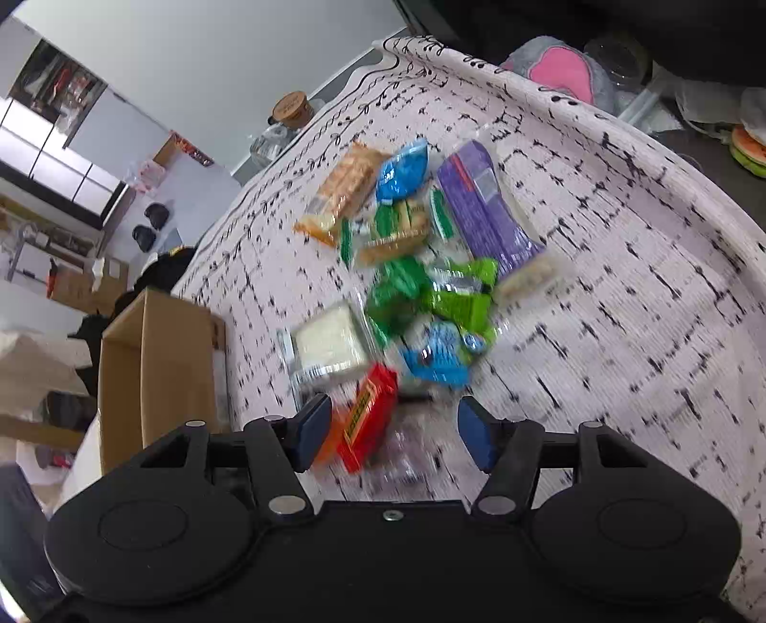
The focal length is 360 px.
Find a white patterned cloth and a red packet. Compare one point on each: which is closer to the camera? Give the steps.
White patterned cloth: pixel (647, 338), depth ~ 16.6 cm
Red packet: pixel (376, 397), depth ~ 20.8 cm
Compare the depths: 16.6 < 20.8
Closer: white patterned cloth
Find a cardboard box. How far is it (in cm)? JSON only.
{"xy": [155, 373], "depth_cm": 25.5}
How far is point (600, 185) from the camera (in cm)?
20.0
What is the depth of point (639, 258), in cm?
17.7
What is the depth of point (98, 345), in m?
1.094
